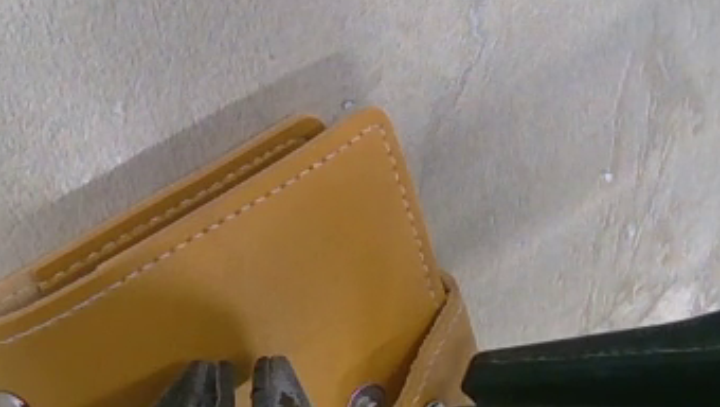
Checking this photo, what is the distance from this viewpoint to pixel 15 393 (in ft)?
0.44

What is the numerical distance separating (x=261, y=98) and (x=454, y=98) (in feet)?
0.15

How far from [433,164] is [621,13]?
59 millimetres

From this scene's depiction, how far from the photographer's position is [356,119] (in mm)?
156

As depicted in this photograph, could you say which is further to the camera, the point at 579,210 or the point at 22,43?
the point at 579,210

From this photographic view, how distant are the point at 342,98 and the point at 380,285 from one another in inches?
1.39

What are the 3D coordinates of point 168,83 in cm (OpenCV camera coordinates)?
(-3.2, -2.0, 14.9)

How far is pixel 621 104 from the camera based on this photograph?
8.58 inches

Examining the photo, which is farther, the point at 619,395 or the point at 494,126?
the point at 494,126

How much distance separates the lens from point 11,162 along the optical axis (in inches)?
5.40

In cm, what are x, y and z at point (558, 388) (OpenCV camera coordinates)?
(3.3, 3.1, 15.6)

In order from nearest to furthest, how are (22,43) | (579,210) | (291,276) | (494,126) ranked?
(22,43) → (291,276) → (494,126) → (579,210)

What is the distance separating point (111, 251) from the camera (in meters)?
0.14

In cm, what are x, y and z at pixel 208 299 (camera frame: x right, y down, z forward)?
(-2.5, 1.6, 14.5)

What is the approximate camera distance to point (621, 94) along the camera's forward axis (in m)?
0.22

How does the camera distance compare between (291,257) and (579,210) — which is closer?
(291,257)

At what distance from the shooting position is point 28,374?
0.436 feet

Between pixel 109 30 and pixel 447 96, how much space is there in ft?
0.24

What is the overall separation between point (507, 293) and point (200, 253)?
9.2cm

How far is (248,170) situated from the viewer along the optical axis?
6.03 inches

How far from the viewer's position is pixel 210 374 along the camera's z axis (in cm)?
13.1

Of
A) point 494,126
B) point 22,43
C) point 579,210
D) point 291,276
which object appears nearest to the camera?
point 22,43

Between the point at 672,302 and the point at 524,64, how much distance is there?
3.70 inches
